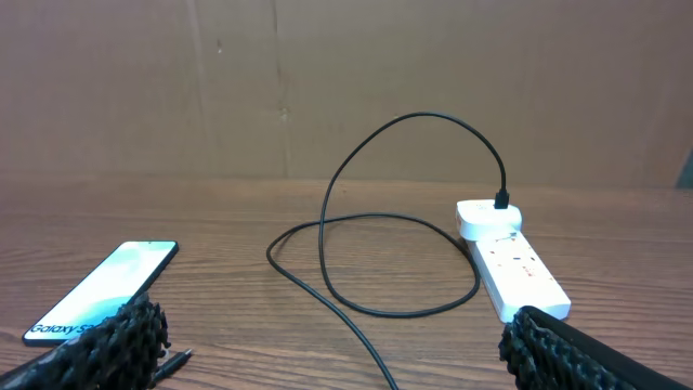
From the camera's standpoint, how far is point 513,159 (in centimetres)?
59.0

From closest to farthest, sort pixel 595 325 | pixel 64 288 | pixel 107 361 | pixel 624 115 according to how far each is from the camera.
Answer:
pixel 107 361 → pixel 595 325 → pixel 64 288 → pixel 624 115

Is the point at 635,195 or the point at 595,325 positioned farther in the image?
the point at 635,195

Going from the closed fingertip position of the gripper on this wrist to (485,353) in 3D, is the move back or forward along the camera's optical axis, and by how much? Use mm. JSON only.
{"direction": "forward", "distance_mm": 201}

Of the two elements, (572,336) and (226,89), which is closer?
(572,336)

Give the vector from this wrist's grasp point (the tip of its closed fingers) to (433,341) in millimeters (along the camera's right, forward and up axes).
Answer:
(80, 213, -95)

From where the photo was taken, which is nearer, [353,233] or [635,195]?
[353,233]

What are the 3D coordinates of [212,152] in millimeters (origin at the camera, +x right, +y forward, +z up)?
(-241, 648, 76)

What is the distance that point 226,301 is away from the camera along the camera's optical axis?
360 mm

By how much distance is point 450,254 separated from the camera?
42.3cm

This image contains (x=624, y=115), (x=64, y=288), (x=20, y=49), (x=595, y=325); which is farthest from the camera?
(x=20, y=49)

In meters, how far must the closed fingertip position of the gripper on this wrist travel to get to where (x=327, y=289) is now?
0.29

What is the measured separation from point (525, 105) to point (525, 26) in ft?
0.38

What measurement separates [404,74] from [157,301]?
459mm

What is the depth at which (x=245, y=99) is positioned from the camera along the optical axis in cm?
59.9

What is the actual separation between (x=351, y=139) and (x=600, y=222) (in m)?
0.39

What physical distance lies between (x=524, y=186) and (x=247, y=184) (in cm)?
47.9

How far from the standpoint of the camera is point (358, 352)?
0.30 m

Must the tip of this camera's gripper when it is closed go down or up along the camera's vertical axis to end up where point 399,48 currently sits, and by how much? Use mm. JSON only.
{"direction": "up", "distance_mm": 259}

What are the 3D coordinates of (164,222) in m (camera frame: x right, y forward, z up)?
(-0.261, 0.510, -0.042)

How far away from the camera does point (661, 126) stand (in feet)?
1.78

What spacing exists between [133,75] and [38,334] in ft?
1.47

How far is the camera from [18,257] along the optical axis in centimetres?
43.9

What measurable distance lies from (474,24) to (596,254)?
353 millimetres

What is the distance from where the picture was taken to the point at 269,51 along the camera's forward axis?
563mm

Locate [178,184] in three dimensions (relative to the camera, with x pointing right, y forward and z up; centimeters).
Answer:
(-29.9, 63.6, 1.6)

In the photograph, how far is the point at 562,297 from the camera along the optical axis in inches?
12.50
